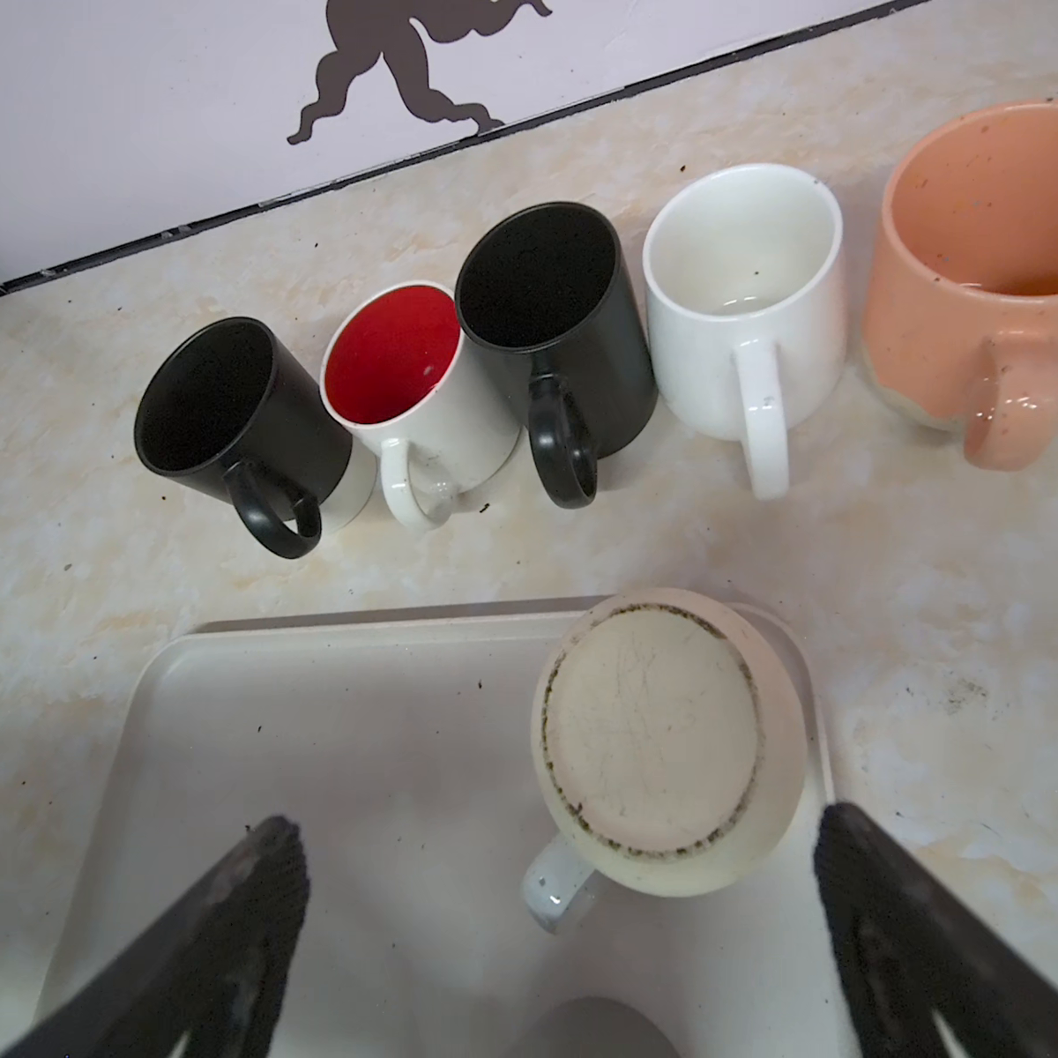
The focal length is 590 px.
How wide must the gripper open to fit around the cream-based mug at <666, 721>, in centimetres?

Just about 8 cm.

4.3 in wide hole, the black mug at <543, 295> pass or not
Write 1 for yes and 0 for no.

1

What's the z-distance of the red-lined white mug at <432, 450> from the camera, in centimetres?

Depth: 30 cm.

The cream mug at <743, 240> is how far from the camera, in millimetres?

The cream mug at <743, 240> sits about 294 mm away.

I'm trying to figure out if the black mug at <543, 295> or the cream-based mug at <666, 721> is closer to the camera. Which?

Closer: the cream-based mug

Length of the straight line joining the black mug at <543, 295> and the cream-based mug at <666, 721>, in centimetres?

My estimate is 22 cm.

